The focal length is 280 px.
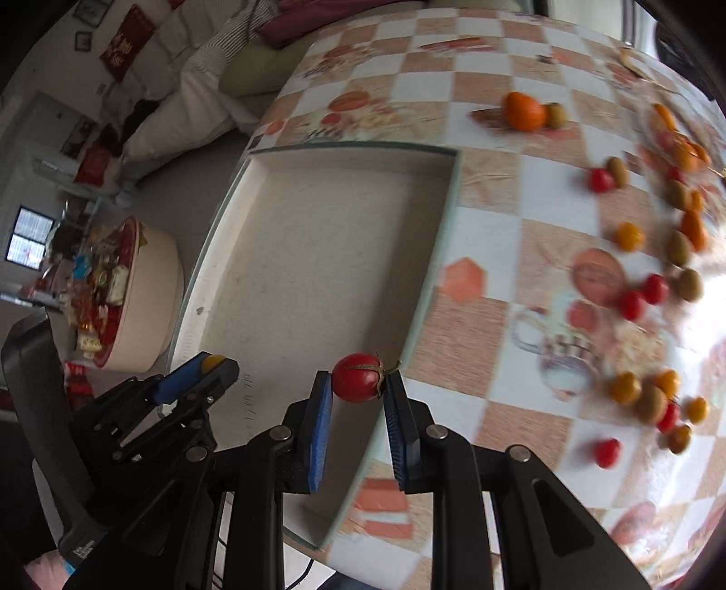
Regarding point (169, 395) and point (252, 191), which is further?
point (252, 191)

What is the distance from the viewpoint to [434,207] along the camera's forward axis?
189mm

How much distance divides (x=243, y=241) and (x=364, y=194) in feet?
0.421

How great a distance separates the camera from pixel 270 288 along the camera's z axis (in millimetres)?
228

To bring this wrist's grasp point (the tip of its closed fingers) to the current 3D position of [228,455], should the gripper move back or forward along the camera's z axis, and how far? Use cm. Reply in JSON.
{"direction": "back", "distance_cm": 5.8}

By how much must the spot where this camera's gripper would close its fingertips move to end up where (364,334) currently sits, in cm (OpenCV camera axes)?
(0.4, -2.0, 5.9)

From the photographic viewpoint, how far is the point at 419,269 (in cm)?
18.4

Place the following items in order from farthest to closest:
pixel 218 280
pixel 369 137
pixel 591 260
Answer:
pixel 218 280, pixel 369 137, pixel 591 260

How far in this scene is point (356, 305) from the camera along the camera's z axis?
0.195m

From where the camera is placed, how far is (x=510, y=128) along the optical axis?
177mm

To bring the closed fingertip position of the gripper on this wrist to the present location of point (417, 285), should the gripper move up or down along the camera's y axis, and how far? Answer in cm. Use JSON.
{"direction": "up", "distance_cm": 5.3}

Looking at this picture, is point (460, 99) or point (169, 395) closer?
point (169, 395)

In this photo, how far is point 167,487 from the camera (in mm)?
49

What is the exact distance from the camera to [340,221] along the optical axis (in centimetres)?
21.6

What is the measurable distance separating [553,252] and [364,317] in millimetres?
141

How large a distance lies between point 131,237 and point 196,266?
3.767 ft

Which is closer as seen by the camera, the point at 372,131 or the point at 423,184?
the point at 423,184

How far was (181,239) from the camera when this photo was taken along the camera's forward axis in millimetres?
1278

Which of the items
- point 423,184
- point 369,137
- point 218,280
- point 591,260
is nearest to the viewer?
point 591,260

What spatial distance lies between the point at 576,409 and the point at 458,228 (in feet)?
0.490

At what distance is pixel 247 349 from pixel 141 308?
3.399 feet

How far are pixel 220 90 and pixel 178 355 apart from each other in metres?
0.982

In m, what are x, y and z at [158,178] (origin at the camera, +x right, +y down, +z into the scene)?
(-1.653, -1.095, 1.689)

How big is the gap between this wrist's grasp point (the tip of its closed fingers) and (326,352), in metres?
0.071

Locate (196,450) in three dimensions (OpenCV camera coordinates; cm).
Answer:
(-4.7, 4.2, 6.5)

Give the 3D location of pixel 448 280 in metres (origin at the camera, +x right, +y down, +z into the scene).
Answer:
(0.061, -0.020, 0.179)

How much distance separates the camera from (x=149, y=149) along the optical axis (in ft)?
3.941
